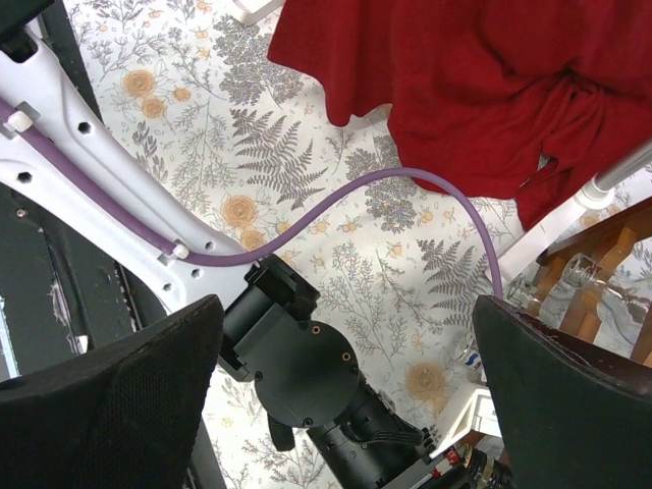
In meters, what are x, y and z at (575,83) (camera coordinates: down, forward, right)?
(-0.203, 0.534, 0.313)

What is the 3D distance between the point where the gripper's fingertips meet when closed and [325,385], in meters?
0.101

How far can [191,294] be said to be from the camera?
267 millimetres

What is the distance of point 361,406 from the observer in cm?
28.8

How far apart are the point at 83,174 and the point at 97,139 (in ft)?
0.059

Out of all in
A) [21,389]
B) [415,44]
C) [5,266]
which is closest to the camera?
[21,389]

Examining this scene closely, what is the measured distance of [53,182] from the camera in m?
0.205

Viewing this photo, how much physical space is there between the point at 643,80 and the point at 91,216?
607 mm

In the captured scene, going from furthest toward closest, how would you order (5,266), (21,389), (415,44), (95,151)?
(5,266) > (415,44) > (95,151) > (21,389)

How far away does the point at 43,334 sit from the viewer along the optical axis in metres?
0.480

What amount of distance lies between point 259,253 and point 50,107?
0.143 m

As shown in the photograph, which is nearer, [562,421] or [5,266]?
[562,421]

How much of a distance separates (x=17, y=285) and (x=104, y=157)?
0.369 meters

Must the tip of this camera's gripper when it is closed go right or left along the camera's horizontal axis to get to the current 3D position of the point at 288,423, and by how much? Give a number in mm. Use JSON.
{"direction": "left", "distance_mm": 27}

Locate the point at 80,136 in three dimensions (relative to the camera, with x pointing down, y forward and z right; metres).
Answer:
(-0.049, 0.206, -0.111)

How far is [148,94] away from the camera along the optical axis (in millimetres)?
568

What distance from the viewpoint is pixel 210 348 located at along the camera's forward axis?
0.137 metres

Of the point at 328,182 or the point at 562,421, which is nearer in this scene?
the point at 562,421

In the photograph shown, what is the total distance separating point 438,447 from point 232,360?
147 millimetres

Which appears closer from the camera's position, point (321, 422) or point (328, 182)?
point (321, 422)

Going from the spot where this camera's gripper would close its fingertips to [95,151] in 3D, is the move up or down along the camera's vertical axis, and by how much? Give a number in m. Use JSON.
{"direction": "up", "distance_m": 0.063}

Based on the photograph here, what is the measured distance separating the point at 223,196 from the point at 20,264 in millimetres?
229

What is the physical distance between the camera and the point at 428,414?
1.559ft

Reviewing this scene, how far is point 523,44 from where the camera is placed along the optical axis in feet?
1.486

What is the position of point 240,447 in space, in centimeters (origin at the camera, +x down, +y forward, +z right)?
(21.1, 46.0, -8.8)

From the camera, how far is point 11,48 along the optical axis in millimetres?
183

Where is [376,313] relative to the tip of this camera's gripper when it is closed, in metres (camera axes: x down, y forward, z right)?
(0.059, 0.354, 0.050)
